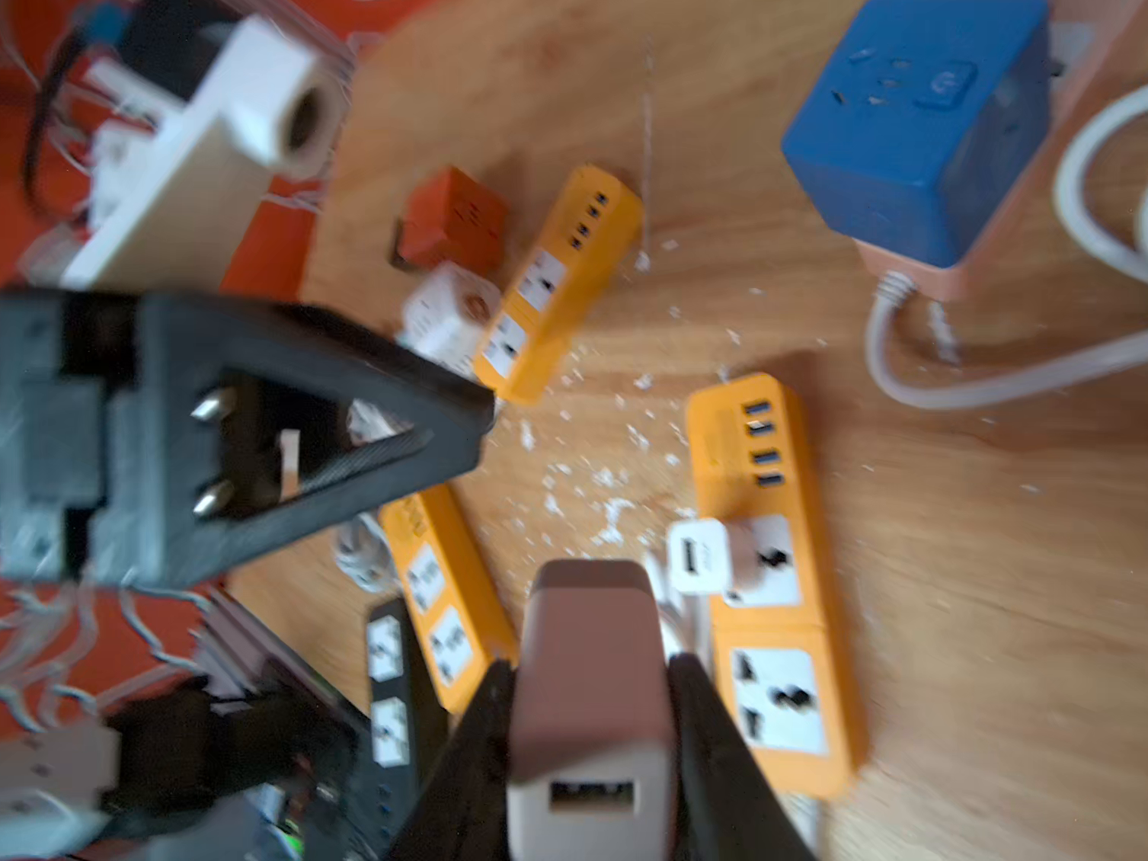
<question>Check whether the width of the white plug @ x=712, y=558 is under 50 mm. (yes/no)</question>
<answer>Yes</answer>
